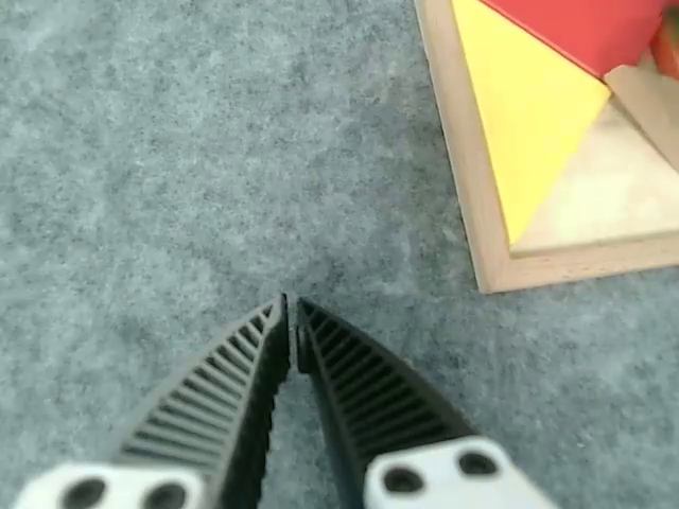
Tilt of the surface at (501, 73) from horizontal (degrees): 2 deg
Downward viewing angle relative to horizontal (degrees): 78 deg
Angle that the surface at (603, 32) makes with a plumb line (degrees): 89 deg
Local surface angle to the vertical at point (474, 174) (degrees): 58 deg
